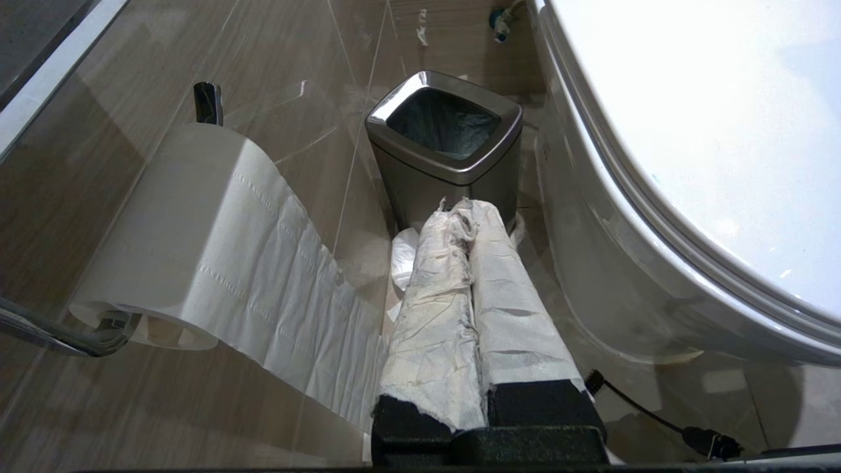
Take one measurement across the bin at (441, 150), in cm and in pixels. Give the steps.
True span ≈ 23.7 cm
Endpoints: (373, 150), (519, 151)
Span in pixels = sqrt((519 - 373)^2 + (151 - 150)^2) = 146 px
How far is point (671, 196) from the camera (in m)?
0.352
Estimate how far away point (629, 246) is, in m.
0.407
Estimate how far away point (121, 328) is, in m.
0.165
